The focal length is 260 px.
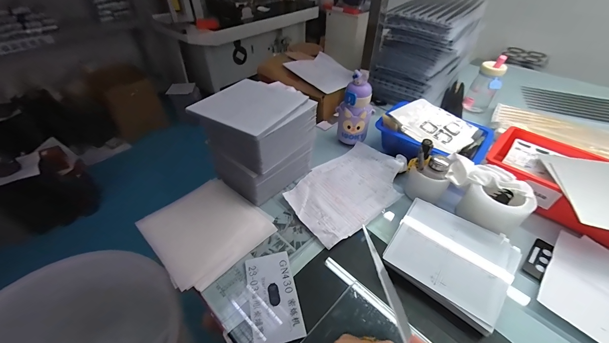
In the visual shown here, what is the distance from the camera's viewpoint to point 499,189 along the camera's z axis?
0.519m

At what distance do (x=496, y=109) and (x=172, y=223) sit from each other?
3.343ft

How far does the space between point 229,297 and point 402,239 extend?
33.0 centimetres

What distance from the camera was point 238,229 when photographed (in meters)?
0.546

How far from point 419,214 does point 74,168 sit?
1.882 metres

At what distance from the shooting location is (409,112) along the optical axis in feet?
2.392

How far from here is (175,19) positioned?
2.211 metres

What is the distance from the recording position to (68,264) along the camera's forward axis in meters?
0.680

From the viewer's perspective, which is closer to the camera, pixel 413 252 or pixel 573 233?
pixel 413 252

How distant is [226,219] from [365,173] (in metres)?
0.354

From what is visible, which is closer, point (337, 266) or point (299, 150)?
point (337, 266)

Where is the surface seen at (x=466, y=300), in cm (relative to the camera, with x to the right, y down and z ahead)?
(26.2, 20.8, 41.6)

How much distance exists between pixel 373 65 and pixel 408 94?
157 mm

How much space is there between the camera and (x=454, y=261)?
0.461m

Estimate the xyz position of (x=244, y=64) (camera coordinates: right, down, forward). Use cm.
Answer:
(-61.0, -109.5, 264.0)

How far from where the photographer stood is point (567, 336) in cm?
41.6

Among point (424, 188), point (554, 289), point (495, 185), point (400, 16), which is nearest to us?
point (554, 289)

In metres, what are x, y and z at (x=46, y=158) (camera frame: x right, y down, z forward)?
(-1.328, -0.069, 1.327)

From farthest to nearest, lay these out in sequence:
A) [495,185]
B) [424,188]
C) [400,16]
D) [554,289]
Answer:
[400,16], [424,188], [495,185], [554,289]

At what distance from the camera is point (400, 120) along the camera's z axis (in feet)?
2.342

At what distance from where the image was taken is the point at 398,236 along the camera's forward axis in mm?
497

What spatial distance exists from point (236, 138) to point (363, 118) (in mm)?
365

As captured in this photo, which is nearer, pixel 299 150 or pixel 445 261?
pixel 445 261
